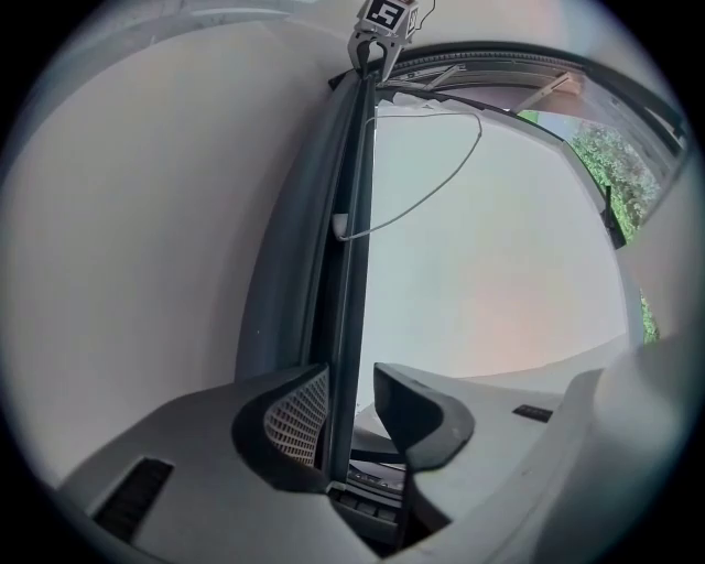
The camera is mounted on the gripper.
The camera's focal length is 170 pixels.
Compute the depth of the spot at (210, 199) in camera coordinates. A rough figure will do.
About 144 millimetres.
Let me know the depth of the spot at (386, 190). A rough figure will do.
About 267 millimetres.
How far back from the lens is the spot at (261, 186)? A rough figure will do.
About 204 millimetres.
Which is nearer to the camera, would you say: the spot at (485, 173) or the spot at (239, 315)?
The spot at (239, 315).
